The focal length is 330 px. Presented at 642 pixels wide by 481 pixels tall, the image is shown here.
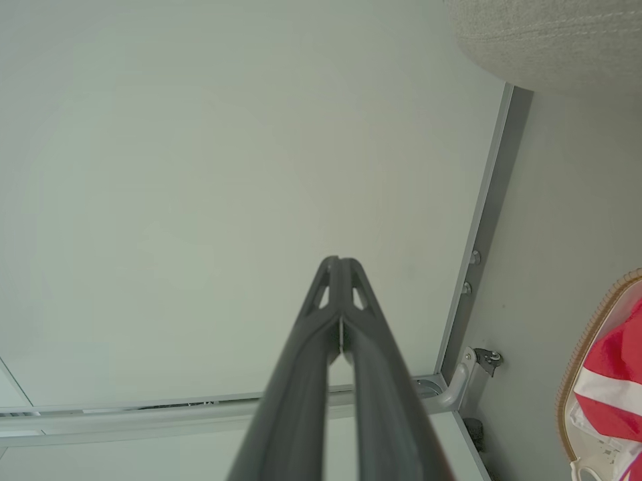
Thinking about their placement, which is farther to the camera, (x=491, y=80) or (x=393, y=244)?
(x=393, y=244)

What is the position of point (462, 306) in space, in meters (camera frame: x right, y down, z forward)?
(0.448, 0.207, 1.009)

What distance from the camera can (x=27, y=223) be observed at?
0.69m

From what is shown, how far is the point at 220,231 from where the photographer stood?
745 mm

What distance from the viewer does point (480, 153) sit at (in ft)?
2.30

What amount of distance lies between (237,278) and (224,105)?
1.269 ft

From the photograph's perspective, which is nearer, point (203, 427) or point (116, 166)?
point (116, 166)

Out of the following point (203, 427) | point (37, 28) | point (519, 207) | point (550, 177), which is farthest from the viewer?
point (203, 427)

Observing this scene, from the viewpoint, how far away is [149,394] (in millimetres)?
987

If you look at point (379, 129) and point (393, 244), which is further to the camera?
point (393, 244)

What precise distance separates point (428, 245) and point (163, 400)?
0.93 meters

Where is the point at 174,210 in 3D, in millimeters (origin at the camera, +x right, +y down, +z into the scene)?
(-311, -65, 712)

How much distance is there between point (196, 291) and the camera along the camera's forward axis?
31.91 inches

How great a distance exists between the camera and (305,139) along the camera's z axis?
0.67 m

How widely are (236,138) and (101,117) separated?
0.24m

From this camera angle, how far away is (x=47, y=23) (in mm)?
551

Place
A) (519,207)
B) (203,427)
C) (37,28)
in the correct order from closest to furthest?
(37,28), (519,207), (203,427)

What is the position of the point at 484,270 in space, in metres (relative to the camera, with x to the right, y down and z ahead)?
(0.455, 0.084, 0.890)

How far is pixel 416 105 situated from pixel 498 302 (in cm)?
53.2

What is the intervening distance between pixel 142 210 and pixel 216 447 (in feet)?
2.06

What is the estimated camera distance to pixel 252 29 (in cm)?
58.4

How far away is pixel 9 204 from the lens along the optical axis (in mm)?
665

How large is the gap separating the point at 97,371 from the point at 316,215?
2.590 ft
